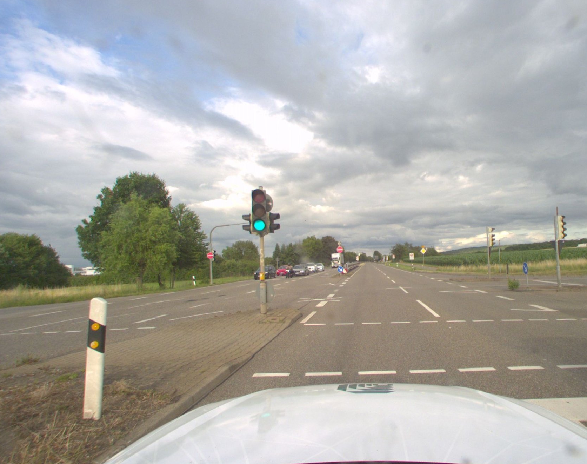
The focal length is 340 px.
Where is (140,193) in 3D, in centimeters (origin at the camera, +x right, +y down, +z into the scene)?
(-1514, -378, 3919)

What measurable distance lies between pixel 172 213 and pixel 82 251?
28.4ft

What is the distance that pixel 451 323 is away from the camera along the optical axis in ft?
24.5

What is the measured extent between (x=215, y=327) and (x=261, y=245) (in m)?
2.52

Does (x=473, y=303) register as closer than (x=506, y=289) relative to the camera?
Yes

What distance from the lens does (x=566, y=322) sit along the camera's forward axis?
22.3 feet

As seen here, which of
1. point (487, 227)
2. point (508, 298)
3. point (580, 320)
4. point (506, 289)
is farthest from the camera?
point (487, 227)

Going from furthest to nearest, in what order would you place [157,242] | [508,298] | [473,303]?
1. [157,242]
2. [508,298]
3. [473,303]

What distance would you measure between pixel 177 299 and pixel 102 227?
21.6 m

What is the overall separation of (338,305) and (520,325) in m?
6.23

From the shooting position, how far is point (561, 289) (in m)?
13.1

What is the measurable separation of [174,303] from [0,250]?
87.5m

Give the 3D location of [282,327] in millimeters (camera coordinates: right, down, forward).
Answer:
(-210, 2211, 8038)

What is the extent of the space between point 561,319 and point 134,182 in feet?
129

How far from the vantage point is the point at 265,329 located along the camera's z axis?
7.77m

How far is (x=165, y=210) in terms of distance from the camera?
34.7 metres

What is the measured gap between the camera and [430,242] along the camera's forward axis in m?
41.6

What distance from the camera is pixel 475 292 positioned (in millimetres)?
14240

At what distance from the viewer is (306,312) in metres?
10.3

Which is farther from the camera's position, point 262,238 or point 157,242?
point 157,242

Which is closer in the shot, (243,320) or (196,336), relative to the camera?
(196,336)

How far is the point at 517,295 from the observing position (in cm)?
1254

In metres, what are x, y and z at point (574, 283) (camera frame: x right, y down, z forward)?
(15.50, 2.77, 16.04)
